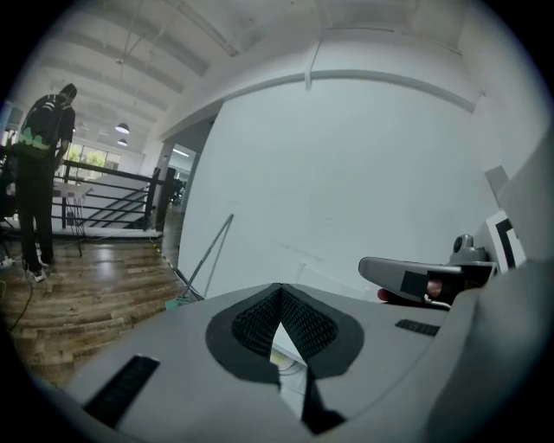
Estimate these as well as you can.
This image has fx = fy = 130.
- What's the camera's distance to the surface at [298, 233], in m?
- 0.663 metres
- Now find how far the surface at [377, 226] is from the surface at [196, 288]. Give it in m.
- 1.434 metres
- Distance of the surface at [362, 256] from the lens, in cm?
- 52.3 centimetres
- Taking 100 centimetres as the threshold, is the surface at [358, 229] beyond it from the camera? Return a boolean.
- false
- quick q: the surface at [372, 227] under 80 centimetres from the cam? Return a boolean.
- true
